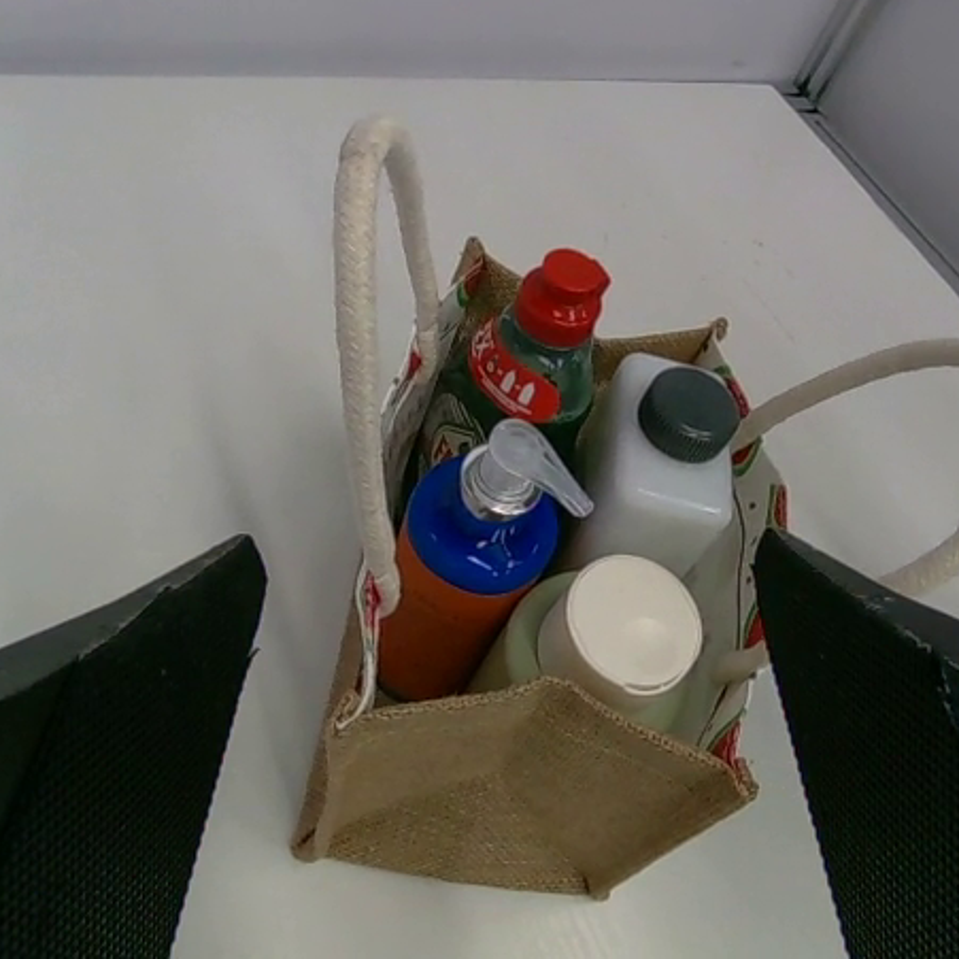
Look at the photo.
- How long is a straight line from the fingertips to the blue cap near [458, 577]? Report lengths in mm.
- 141 mm
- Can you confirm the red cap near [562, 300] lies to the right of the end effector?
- yes
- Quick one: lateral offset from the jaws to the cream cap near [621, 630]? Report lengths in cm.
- right by 3.6 cm
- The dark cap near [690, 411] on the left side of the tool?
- no
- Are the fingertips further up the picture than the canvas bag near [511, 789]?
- yes
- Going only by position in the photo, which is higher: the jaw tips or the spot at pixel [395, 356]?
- the spot at pixel [395, 356]
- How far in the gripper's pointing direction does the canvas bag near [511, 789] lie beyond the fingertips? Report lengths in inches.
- 0.6 in
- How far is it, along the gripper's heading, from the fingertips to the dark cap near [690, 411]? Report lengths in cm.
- 12.0 cm
